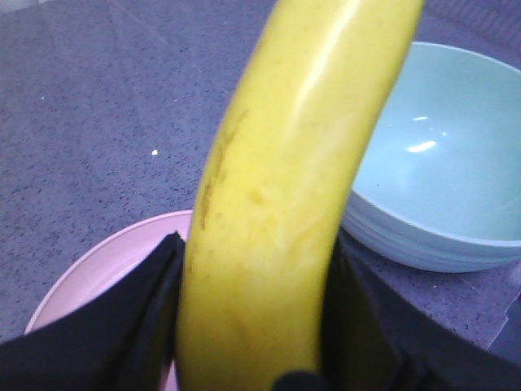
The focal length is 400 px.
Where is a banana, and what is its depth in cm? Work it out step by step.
Position in the image: (321, 73)
Endpoints: (206, 168), (344, 207)
Size in pixels = sqrt((344 - 206)^2 + (207 - 168)^2) = 143 px
True size ≈ 3.5 cm
Depth = focal length * true size / size in pixels = 400 * 3.5 / 143 = 9.8 cm
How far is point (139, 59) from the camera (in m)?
0.473
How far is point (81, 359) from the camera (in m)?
0.061
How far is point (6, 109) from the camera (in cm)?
40.4
